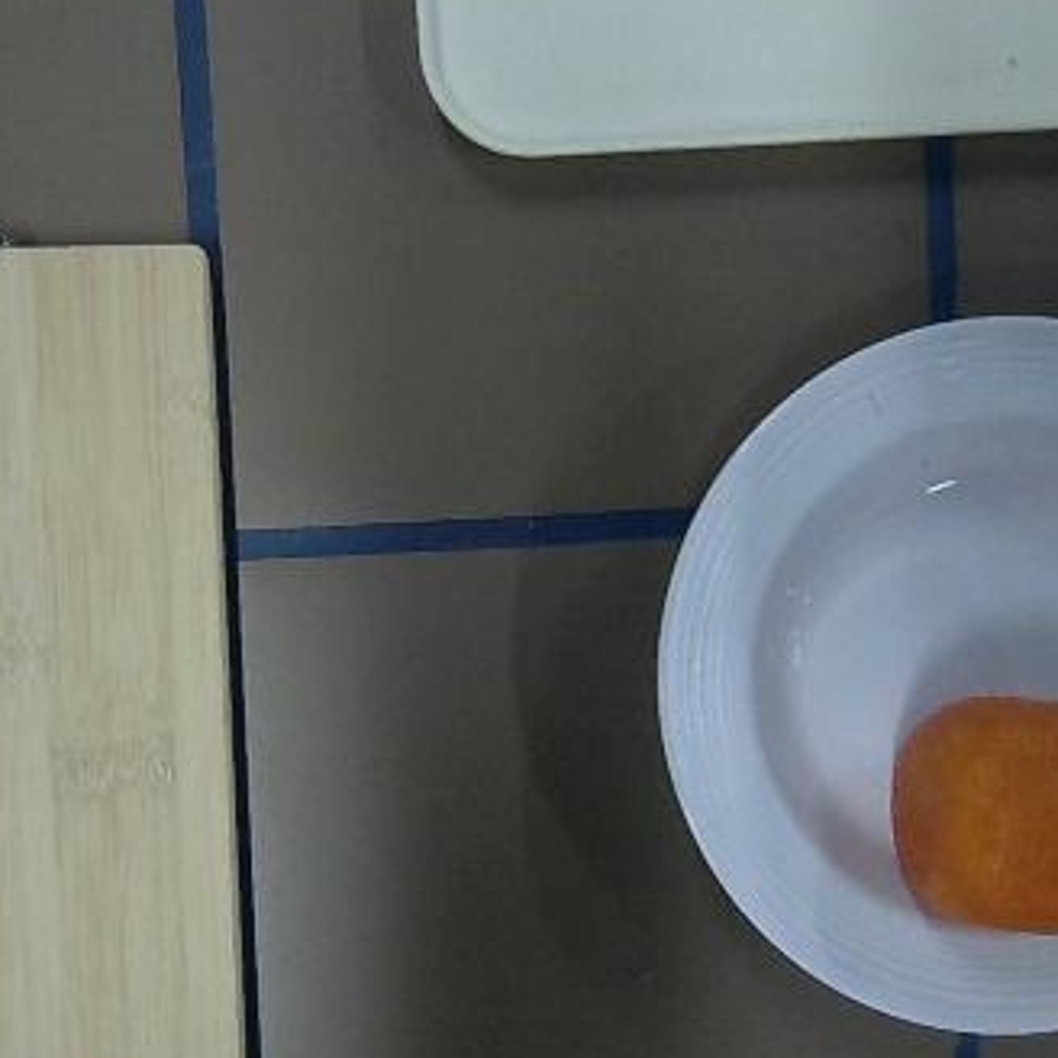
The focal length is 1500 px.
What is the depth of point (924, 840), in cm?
44.8
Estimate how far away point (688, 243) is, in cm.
48.7
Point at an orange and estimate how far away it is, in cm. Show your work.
Pixel: (1020, 798)
Opposite edges: (1022, 698), (1022, 930)
Size in the image = 930 - 698 = 232 px
Physical size ≈ 6.8 cm
Depth = focal length · physical size / size in the image = 1500 · 6.8 / 232 = 44.0 cm
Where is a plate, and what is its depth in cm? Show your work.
Pixel: (1001, 501)
Opposite edges: (975, 319), (1034, 1030)
Size in the image = √((1034 - 975)² + (1030 - 319)²) = 713 px
Physical size ≈ 22.3 cm
Depth = focal length · physical size / size in the image = 1500 · 22.3 / 713 = 46.9 cm
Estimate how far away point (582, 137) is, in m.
0.477
